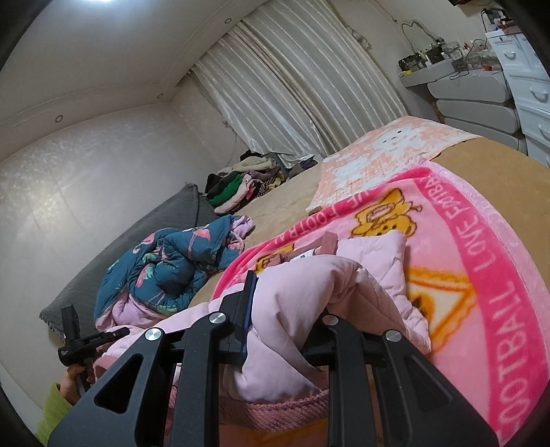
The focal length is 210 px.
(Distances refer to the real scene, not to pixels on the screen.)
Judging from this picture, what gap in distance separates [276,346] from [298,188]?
4.560ft

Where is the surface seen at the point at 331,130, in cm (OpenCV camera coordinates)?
(73.5, -120.4, 239.1)

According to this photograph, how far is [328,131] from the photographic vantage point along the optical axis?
238.4 cm

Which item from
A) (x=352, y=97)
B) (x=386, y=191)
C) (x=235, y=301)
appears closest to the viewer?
(x=235, y=301)

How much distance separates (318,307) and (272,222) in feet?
3.581

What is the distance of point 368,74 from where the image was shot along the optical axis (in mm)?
1876

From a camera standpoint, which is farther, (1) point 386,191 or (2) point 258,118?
(2) point 258,118

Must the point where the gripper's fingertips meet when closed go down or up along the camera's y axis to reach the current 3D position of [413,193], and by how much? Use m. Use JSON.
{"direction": "up", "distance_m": 0.124}

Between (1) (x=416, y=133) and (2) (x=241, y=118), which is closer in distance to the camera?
(1) (x=416, y=133)

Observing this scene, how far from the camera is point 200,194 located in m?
2.370

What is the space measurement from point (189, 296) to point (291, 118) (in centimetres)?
238.9

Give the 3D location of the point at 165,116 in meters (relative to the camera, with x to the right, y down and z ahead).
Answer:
(-1.675, -1.700, 2.632)

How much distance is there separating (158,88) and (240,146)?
1.603m

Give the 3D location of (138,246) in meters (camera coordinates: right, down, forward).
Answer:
(-0.822, 0.122, 1.092)

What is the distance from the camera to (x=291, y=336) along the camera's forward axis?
74 millimetres

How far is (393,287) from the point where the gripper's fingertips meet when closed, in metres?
0.243

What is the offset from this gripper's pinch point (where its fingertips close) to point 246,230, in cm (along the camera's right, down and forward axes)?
(-16.3, -1.1, 112.9)

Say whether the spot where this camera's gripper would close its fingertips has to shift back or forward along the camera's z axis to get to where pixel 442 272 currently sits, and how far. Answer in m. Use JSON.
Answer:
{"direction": "forward", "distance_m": 0.132}

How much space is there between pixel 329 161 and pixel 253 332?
5.112 feet

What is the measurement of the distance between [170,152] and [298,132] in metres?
1.737

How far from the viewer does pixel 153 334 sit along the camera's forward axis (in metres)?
0.065

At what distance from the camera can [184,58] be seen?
6.603ft

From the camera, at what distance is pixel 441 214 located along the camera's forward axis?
35.1 cm

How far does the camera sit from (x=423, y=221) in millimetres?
383

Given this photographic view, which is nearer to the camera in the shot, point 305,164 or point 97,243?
point 97,243

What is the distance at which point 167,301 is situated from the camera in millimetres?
918

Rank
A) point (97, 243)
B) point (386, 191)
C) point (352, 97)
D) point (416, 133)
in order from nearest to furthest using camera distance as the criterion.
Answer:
1. point (386, 191)
2. point (416, 133)
3. point (97, 243)
4. point (352, 97)
